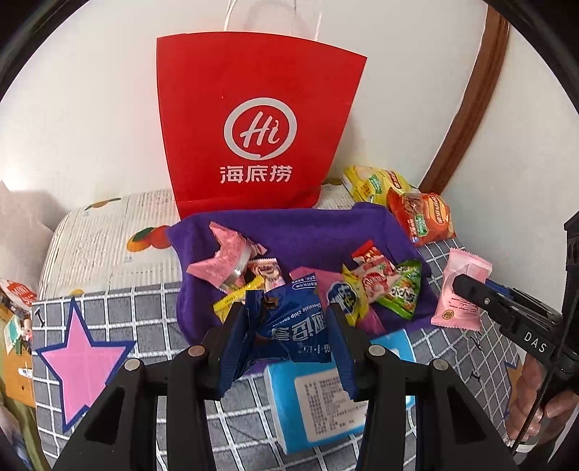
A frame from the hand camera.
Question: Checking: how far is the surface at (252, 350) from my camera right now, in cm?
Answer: 10.9 centimeters

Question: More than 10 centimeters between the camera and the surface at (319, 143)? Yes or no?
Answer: Yes

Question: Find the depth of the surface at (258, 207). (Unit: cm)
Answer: 32.9 centimeters

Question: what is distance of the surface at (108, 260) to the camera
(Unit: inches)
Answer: 10.0 inches

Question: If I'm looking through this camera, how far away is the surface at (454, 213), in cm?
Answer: 54.5 centimeters

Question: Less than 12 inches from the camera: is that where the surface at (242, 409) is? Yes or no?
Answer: Yes

